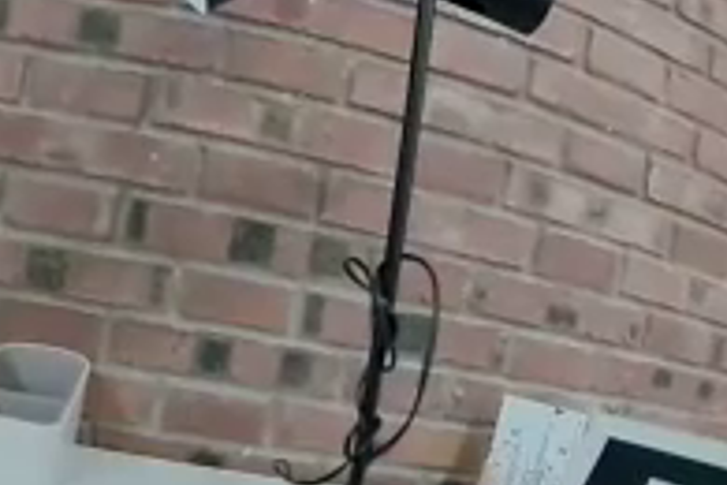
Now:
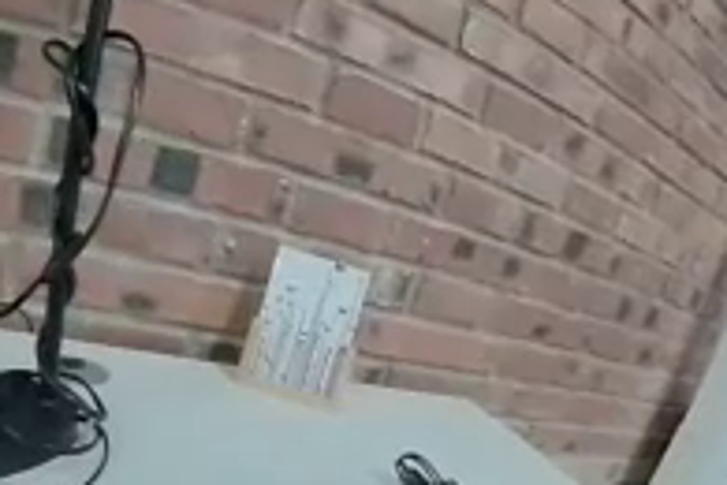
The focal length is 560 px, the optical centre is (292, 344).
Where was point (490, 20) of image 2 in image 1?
[670, 165]
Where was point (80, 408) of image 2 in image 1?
out of view
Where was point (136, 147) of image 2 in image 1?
hidden
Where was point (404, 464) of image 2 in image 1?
out of view
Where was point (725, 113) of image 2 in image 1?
out of view
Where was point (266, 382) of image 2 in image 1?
out of view
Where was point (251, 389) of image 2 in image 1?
out of view
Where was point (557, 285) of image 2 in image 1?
out of view
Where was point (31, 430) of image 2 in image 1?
out of view
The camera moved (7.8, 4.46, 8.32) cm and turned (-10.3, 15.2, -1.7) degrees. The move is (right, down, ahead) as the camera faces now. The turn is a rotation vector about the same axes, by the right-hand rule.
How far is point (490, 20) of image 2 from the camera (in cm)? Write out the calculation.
In image 1: (670, 165)
Lens distortion: too large to triangulate
Depth ≈ 54.8 cm
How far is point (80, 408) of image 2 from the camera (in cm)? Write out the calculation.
In image 1: out of view, so can't triangulate
Depth ≈ 32.6 cm
